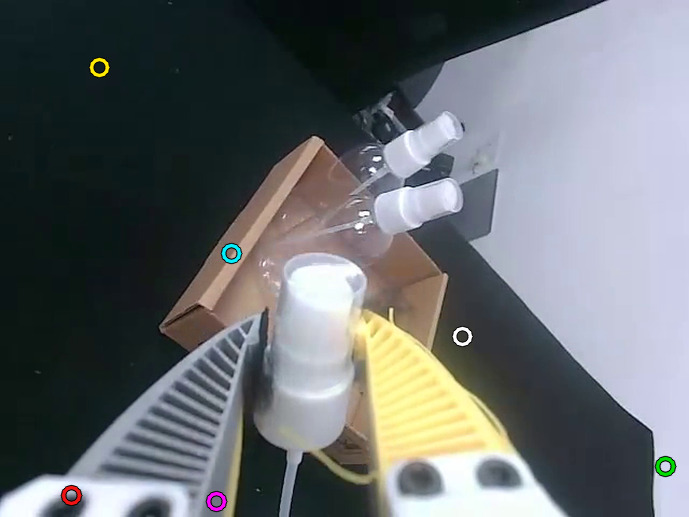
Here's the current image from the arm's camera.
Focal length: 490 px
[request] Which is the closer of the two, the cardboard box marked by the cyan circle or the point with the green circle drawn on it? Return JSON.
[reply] {"value": "cardboard box marked by the cyan circle"}
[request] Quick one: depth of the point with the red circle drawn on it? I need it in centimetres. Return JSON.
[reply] {"value_cm": 6.9}
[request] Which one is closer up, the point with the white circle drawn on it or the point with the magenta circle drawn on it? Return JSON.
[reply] {"value": "point with the magenta circle drawn on it"}
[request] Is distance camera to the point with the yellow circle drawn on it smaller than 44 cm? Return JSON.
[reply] {"value": true}
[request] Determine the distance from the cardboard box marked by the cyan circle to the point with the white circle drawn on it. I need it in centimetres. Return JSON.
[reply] {"value_cm": 28.2}
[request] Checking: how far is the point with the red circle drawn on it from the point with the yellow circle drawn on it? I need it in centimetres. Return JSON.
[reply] {"value_cm": 28.9}
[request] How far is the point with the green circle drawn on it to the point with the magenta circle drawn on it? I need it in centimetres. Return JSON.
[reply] {"value_cm": 90.1}
